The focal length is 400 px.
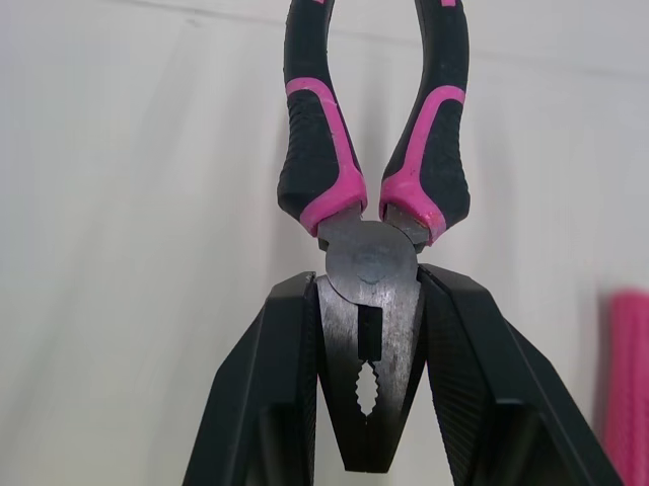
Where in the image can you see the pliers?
[371,253]

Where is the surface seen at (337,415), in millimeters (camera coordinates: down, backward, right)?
(35, -81, 2)

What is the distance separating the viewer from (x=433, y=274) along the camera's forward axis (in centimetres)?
8.5

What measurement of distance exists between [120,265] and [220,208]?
51mm

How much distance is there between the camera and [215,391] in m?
0.063

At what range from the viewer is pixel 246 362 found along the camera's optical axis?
0.066 m

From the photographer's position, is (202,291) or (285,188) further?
(202,291)

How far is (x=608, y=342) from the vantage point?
0.556 feet

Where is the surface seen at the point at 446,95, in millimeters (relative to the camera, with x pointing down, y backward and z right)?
(-38, -101, 31)

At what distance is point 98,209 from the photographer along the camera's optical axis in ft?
0.606

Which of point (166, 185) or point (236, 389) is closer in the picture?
point (236, 389)

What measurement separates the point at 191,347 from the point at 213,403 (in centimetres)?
10.5

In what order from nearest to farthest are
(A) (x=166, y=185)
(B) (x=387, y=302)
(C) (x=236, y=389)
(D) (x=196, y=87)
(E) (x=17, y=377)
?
(C) (x=236, y=389) < (B) (x=387, y=302) < (E) (x=17, y=377) < (A) (x=166, y=185) < (D) (x=196, y=87)

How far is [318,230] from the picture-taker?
0.092m

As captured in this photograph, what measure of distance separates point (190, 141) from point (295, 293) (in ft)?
0.517

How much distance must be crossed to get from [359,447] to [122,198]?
0.532ft

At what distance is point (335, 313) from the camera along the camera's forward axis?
84 millimetres

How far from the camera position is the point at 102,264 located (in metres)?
0.172
